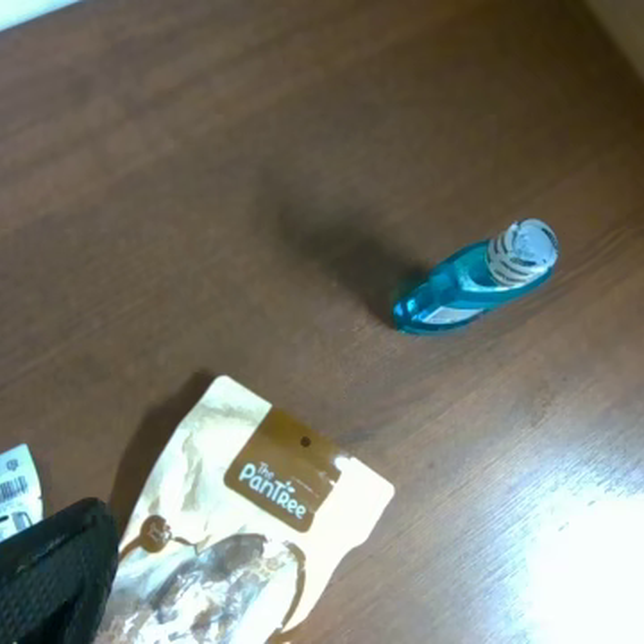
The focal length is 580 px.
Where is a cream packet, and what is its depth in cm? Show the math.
Location: (260, 503)
Edges: (140, 495), (313, 604)
Size in the image = √((313 - 140)² + (604 - 495)²) = 204 px
Physical size ≈ 13.8 cm
Distance from the camera = focal length · physical size / size in the image = 580 · 13.8 / 204 = 39.2 cm
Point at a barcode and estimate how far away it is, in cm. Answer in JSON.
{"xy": [9, 489], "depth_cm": 37.6}
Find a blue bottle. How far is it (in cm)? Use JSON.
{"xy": [494, 271], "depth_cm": 33.3}
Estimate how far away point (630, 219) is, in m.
0.547
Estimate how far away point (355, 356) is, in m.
0.459
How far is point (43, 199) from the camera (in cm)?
43.0
